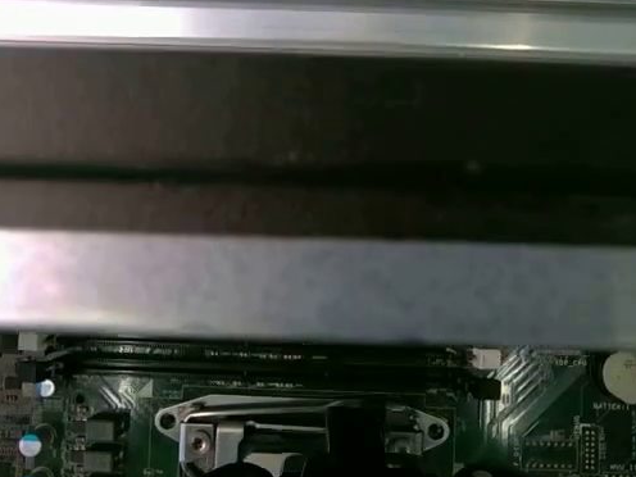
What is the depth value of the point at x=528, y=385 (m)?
Roughly 0.180 metres from the viewpoint.
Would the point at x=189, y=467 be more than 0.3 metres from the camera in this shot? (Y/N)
N
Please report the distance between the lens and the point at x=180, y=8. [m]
I'd estimate 0.204 metres.
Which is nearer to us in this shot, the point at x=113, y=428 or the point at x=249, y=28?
The point at x=113, y=428, it seems.
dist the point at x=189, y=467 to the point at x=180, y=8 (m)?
I'd say 0.175 metres.
